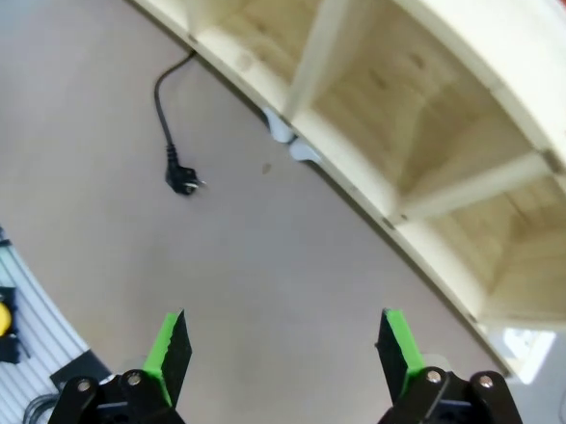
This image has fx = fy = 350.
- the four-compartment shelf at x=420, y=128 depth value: 47.4 cm
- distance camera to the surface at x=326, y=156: 44.1 cm
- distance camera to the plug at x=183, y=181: 44.4 cm
